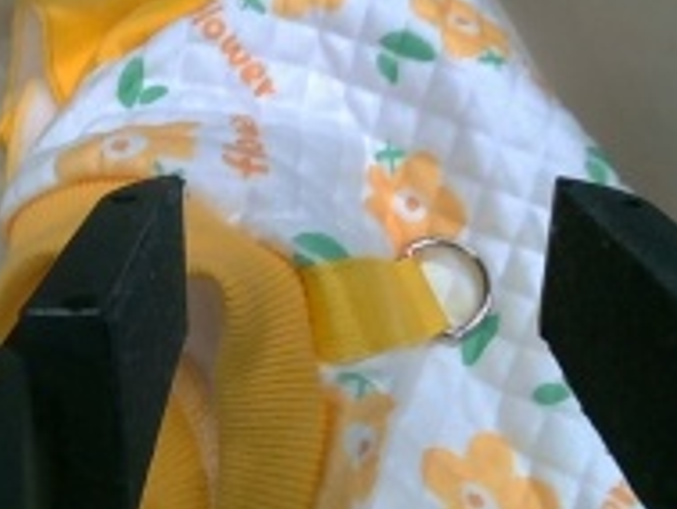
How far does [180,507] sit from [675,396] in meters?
0.101

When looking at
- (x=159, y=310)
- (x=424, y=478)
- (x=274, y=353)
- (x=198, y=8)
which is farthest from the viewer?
(x=198, y=8)

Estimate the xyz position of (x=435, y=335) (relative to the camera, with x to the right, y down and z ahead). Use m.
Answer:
(0.022, 0.019, 0.186)

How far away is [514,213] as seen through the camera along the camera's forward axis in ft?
0.617

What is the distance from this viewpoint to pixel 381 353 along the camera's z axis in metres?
0.154

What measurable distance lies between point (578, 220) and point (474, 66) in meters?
0.101

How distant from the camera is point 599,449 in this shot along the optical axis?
0.560 ft

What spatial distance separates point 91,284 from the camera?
76 mm

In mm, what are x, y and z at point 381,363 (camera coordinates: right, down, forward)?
(8, 21, 153)

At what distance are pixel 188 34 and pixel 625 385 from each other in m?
0.139

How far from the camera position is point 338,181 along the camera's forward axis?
0.180 meters

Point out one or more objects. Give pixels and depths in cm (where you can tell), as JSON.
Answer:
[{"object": "metal D-ring", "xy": [456, 284]}, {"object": "quilted pet garment", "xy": [377, 302], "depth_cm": 16.1}]

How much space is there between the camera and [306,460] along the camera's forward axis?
140 mm

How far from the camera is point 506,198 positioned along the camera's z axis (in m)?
0.188

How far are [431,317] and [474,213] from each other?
0.090 ft

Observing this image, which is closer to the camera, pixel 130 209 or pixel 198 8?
pixel 130 209

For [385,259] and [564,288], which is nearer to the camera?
[564,288]

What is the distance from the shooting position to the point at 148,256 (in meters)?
0.086
